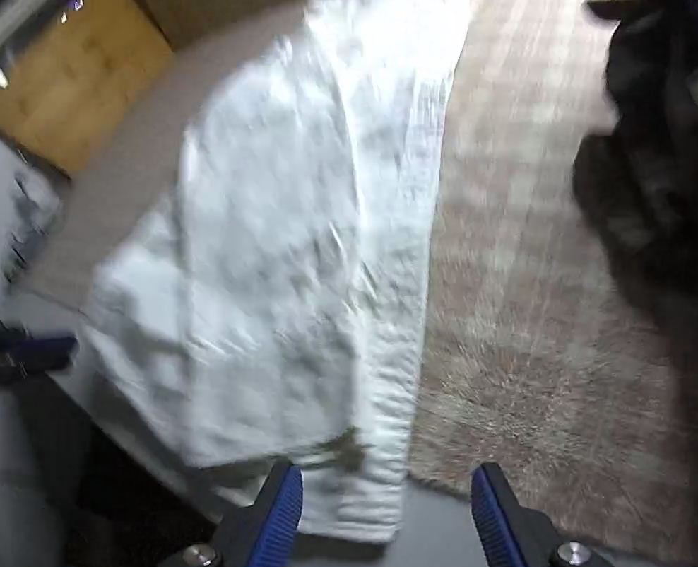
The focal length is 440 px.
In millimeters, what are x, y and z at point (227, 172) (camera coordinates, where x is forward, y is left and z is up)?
(321, 94, 87)

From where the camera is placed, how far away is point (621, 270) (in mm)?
212

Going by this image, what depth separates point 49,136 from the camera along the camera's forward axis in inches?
25.58

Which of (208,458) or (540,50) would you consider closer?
(208,458)

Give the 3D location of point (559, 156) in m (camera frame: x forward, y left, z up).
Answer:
(0.271, -0.144, 0.094)

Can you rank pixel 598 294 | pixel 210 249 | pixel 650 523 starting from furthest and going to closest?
pixel 210 249 → pixel 598 294 → pixel 650 523

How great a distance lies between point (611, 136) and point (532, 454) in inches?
8.93

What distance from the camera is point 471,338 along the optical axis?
0.237 m

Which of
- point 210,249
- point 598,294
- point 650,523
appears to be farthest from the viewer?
point 210,249

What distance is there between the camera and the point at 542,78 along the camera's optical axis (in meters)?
0.317

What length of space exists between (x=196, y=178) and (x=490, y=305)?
0.241 meters

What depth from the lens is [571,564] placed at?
6.1 cm

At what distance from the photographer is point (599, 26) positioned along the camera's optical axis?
326 mm

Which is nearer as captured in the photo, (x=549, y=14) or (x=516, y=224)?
(x=516, y=224)

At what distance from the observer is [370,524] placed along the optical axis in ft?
0.665

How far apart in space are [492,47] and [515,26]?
1.89 inches

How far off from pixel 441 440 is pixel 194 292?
7.31 inches

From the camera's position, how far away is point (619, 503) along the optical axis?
0.509 feet

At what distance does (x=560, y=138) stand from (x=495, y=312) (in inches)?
5.81

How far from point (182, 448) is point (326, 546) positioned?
0.112 meters

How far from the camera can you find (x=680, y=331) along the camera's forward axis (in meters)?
0.179

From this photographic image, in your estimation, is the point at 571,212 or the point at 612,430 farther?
the point at 571,212

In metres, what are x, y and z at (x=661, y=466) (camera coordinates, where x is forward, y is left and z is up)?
(0.153, -0.149, -0.082)
